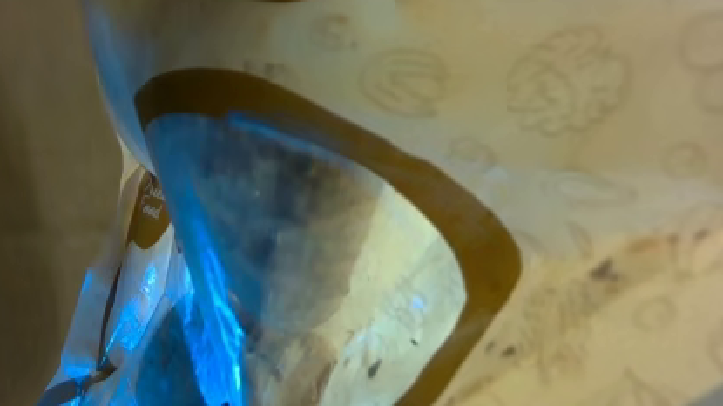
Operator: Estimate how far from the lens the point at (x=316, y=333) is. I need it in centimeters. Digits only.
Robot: 8.1
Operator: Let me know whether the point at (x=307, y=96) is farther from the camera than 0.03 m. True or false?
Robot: true
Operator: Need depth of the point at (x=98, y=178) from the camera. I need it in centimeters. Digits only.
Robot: 20.5
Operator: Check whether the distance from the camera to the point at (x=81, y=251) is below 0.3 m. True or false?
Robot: true
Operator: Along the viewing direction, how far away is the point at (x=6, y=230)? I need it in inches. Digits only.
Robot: 7.7
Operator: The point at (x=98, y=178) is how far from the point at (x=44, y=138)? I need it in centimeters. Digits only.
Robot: 2.6
